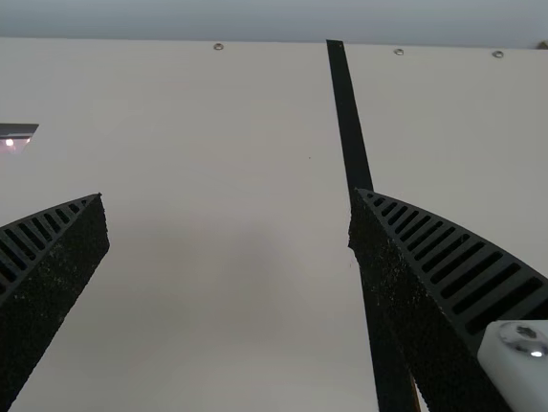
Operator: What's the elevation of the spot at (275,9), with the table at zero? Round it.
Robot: 1 inch
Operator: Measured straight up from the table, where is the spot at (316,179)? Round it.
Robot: 0 inches
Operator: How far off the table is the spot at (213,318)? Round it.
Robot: 0 inches
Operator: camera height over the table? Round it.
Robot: 11 inches
